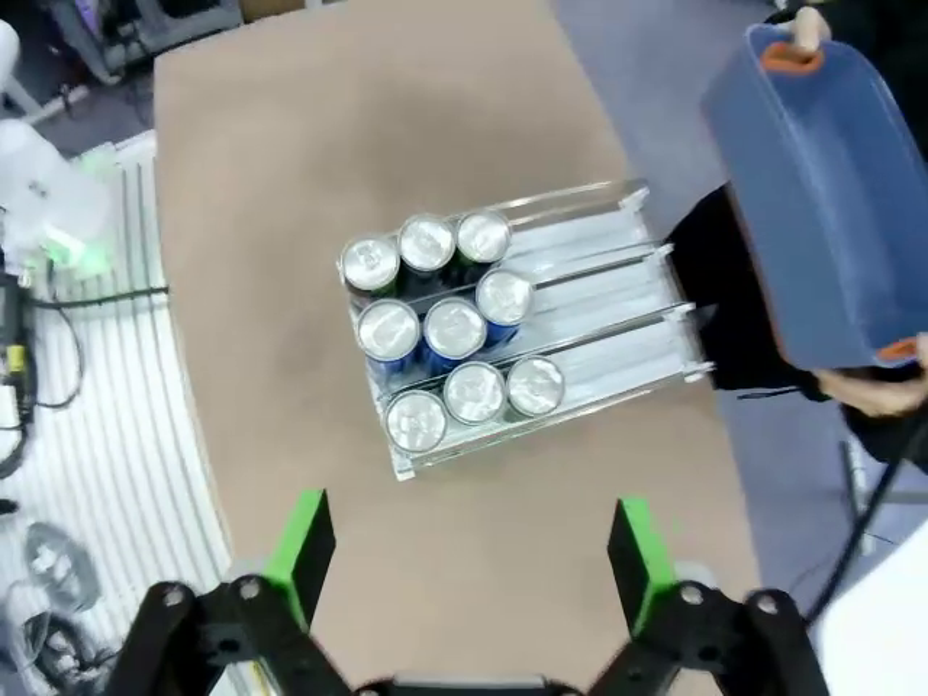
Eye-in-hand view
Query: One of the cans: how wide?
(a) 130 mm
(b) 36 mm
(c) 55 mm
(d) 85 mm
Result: (c) 55 mm
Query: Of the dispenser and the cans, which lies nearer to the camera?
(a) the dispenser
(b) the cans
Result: (b) the cans
